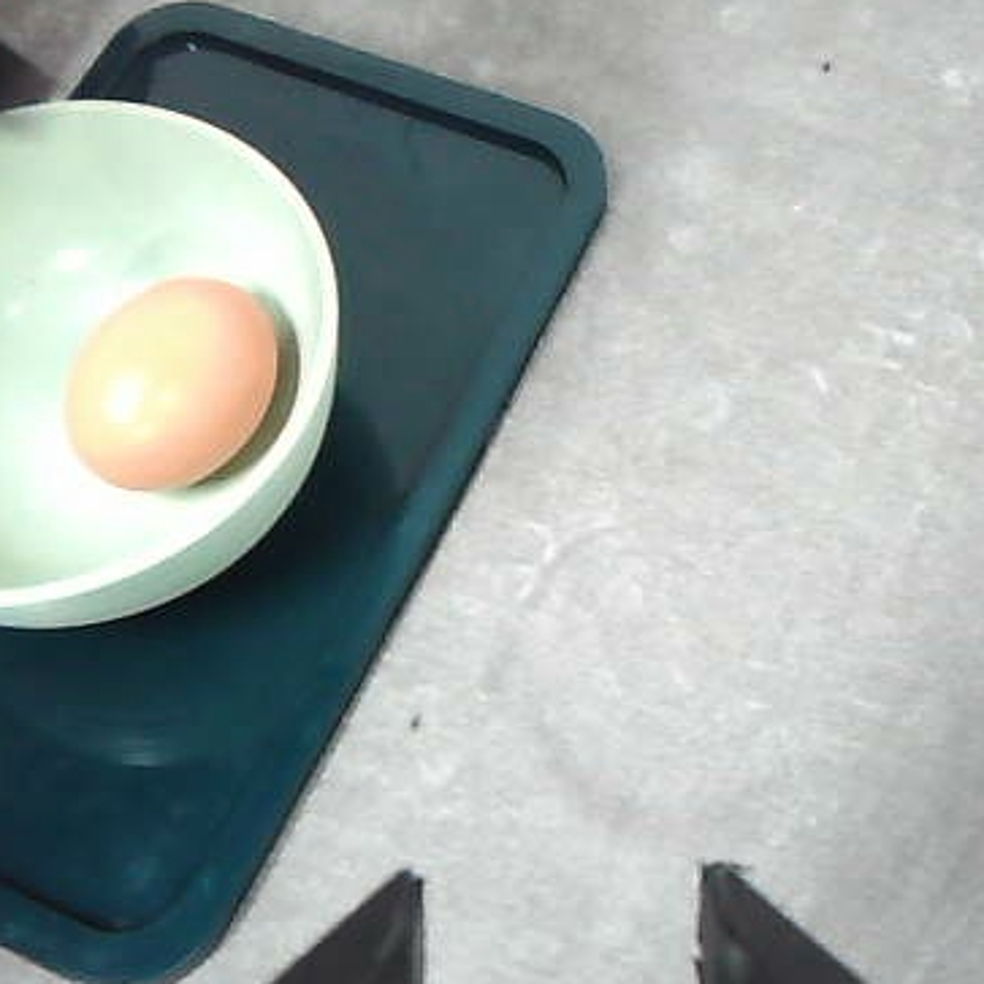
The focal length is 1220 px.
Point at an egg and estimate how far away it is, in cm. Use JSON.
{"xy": [169, 394], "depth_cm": 29.7}
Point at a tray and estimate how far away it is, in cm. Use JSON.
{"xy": [79, 792], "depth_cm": 29.6}
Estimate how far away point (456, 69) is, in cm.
38.2
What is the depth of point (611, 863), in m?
0.290
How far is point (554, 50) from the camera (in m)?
0.384
